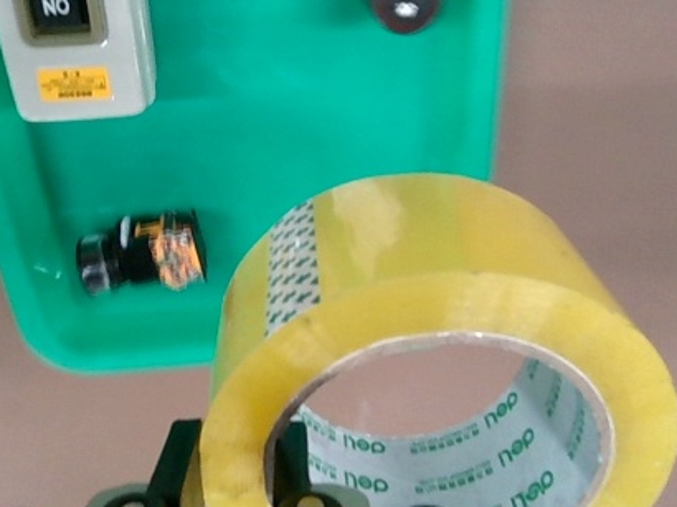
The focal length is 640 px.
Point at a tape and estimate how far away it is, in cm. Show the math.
Pixel: (393, 265)
Edges: (214, 368), (671, 381)
Size in the image = √((671 − 214)² + (381 − 368)²) = 457 px
Actual size ≈ 9.5 cm
Depth = focal length × actual size / size in the image = 640 × 9.5 / 457 = 13.3 cm
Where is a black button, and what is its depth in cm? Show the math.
Pixel: (60, 5)
Edges: (32, 9), (84, 3)
Size in the image = √((84 − 32)² + (9 − 3)²) = 52 px
Actual size ≈ 2.2 cm
Depth = focal length × actual size / size in the image = 640 × 2.2 / 52 = 27.1 cm
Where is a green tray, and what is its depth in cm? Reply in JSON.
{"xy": [291, 99], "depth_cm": 33.6}
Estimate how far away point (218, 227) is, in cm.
37.1
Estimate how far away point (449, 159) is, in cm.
33.9
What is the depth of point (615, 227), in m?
0.383
